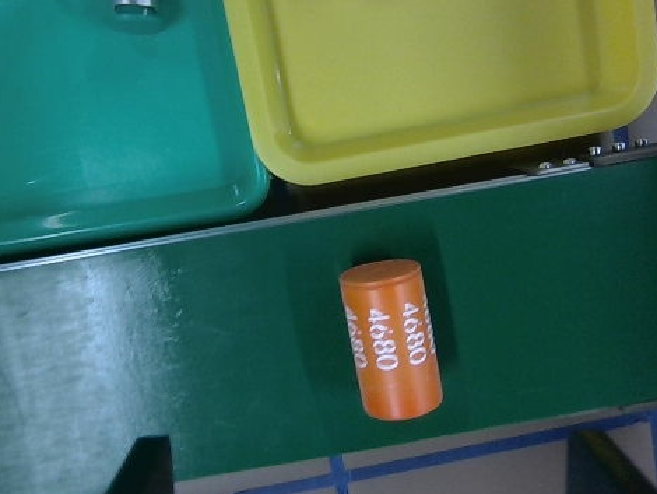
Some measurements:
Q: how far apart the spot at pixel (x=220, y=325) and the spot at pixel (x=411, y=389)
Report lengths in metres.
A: approx. 0.117 m
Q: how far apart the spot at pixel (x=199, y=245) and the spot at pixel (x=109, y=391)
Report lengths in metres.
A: approx. 0.104 m
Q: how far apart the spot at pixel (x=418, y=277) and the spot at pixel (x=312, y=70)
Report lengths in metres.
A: approx. 0.159 m
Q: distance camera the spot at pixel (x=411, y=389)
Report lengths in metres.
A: approx. 0.363 m
